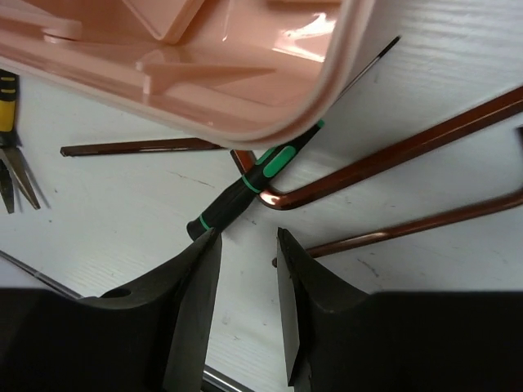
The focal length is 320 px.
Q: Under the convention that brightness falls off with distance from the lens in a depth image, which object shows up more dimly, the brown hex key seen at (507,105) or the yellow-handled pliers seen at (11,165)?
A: The yellow-handled pliers.
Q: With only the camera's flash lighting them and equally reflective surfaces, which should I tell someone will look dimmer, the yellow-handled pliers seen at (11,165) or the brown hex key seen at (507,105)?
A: The yellow-handled pliers.
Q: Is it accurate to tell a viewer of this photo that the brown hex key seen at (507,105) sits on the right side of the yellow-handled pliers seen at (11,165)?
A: Yes.
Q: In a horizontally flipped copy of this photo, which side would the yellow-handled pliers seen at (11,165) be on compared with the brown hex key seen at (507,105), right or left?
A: Right.
